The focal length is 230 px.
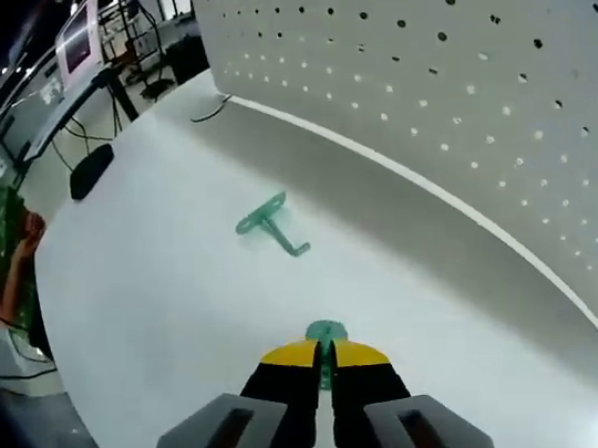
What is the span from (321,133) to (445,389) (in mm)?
246

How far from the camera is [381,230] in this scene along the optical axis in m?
0.166

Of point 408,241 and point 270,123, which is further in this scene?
point 270,123

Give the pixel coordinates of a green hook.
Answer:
(323,337)

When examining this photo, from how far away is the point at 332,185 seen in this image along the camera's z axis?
0.625ft

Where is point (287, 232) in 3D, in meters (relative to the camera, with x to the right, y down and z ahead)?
(-0.009, 0.007, 0.174)

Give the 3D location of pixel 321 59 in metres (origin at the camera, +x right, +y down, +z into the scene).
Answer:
(0.014, -0.130, 0.150)

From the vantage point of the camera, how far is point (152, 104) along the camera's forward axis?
2035mm

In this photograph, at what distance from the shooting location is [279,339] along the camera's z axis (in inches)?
5.40

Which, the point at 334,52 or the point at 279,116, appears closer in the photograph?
the point at 334,52

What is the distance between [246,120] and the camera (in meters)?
0.251

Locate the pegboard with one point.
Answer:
[487, 91]

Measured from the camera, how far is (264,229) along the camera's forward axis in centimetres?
17.7

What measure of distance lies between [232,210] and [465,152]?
0.610ft

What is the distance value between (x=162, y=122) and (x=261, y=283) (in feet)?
0.977

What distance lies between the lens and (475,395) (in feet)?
0.310

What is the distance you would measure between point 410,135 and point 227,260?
6.57 inches

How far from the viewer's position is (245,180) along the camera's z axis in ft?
0.667

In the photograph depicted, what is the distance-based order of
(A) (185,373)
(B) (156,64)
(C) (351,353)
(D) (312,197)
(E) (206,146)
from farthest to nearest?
(B) (156,64)
(E) (206,146)
(D) (312,197)
(A) (185,373)
(C) (351,353)
